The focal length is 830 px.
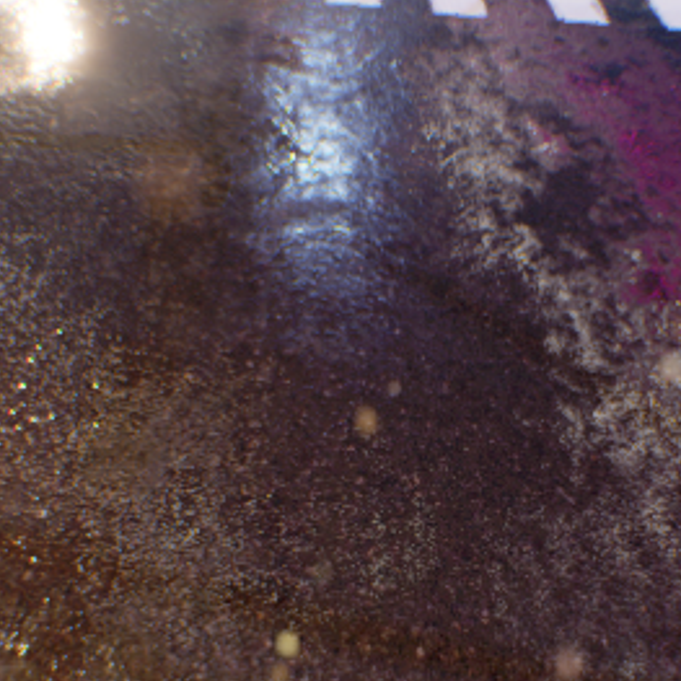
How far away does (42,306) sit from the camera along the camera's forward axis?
330 cm

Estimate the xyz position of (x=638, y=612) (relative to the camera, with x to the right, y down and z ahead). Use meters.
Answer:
(0.88, 0.79, 2.25)

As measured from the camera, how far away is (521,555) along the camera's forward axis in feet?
7.92

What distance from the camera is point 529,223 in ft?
12.7

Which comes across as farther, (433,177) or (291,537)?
(433,177)

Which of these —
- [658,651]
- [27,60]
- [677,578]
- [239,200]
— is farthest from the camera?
[27,60]

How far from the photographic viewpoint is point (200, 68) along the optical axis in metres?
4.88

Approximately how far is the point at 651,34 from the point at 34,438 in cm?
469

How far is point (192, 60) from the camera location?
16.2 feet

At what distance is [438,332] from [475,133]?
1.63 meters

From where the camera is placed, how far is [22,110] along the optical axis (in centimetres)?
444

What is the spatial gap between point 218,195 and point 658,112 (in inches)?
99.6

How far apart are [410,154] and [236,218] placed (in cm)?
100

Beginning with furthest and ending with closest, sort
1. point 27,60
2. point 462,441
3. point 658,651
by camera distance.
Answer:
point 27,60
point 462,441
point 658,651

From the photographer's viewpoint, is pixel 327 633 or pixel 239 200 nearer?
pixel 327 633

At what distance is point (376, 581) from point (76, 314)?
159 cm

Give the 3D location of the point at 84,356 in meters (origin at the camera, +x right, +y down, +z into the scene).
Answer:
(-0.87, 0.09, 3.09)

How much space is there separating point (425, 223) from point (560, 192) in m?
0.74

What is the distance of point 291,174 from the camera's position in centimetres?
410

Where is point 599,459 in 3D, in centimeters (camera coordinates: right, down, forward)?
(89, 41, 273)

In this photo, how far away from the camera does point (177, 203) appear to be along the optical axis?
12.7 feet

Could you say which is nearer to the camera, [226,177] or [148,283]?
[148,283]

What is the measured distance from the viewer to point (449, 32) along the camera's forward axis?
5.45 metres
